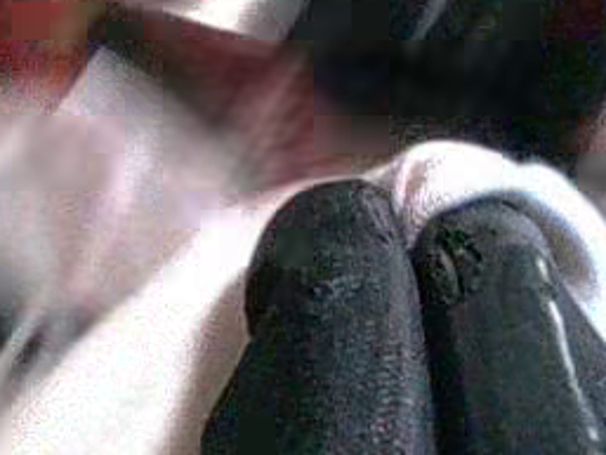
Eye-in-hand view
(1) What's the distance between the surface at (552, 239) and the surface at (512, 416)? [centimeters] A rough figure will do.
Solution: 4 cm.
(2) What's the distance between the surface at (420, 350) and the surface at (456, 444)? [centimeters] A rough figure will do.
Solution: 1 cm.
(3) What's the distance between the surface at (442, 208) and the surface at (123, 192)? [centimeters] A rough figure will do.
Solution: 67 cm.
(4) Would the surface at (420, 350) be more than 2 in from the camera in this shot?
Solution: Yes.
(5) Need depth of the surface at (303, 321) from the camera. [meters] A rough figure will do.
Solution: 0.07 m.
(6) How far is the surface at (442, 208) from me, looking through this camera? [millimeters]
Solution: 87 mm.
